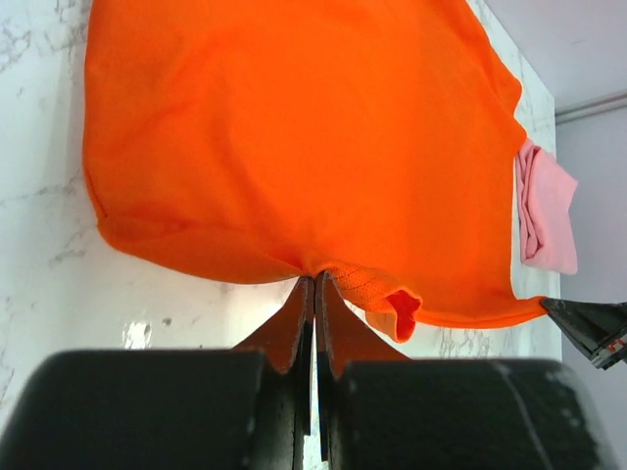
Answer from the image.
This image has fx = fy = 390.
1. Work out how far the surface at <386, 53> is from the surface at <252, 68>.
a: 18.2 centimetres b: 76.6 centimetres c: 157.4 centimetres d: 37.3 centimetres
a
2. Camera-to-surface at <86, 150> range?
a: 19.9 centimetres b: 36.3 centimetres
a
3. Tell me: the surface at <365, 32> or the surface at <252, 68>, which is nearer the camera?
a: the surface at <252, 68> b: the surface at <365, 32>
a
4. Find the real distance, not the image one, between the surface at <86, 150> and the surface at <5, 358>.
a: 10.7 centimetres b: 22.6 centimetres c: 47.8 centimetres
a
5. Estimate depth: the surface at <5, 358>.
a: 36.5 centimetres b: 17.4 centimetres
b
